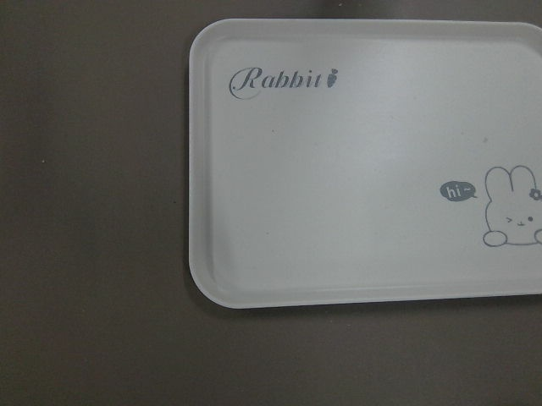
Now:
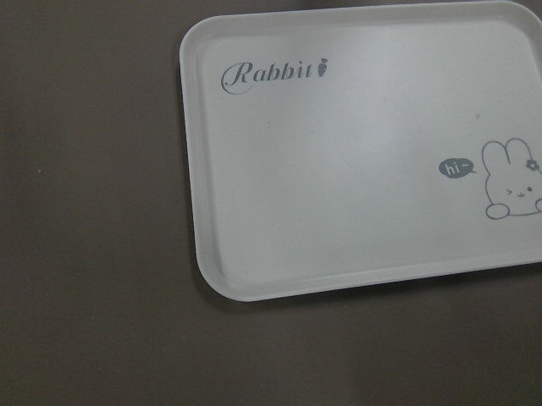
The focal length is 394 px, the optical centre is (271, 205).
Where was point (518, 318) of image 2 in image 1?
[505, 348]
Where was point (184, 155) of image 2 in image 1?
[185, 156]
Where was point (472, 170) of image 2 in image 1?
[474, 195]
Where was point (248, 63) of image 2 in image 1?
[258, 69]
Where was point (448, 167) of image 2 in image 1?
[449, 190]
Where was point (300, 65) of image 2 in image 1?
[309, 74]
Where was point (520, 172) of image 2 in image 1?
[522, 200]
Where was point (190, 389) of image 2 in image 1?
[171, 389]
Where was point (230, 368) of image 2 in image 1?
[212, 372]
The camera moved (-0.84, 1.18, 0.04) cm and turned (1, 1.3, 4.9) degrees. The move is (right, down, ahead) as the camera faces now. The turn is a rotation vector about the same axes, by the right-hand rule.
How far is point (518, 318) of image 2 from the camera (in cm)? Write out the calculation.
Same point in image 1: (505, 348)
Lens distortion: small
Corrected for the turn = (505, 348) rotated by (-1, -1.3, -4.9) degrees = (506, 334)
Disparity in y = 334 - 318 = 16 px
Pixels from centre = 334 - 205 = 129 px
Depth = (focal length · move down - pixels from centre · move ahead) / disparity = (394 · 1.18 - 129 · 0.04) / 16 = (464.92 - 5.16) / 16 = 459.76 / 16 = 28.7 cm
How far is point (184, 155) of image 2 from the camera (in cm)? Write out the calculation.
Same point in image 1: (185, 156)
Lens distortion: small
Corrected for the turn = (185, 156) rotated by (-1, -1.3, -4.9) degrees = (172, 171)
Disparity in y = 171 - 155 = 16 px
Pixels from centre = 171 - 205 = -34 px
Depth = (focal length · move down - pixels from centre · move ahead) / disparity = (394 · 1.18 - (-34) · 0.04) / 16 = (464.92 - (-1.36)) / 16 = 466.28 / 16 = 29.1 cm
